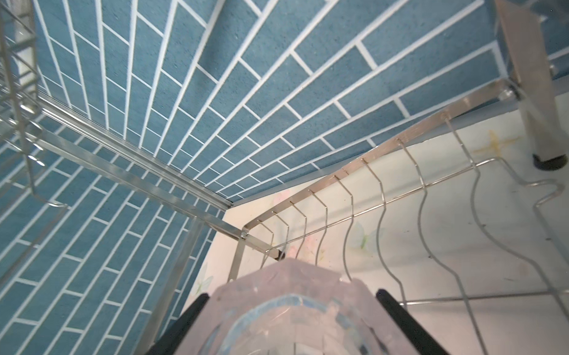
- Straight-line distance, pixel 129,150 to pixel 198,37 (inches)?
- 18.7in
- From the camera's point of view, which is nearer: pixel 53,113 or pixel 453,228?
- pixel 453,228
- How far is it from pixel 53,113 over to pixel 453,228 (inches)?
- 32.2in
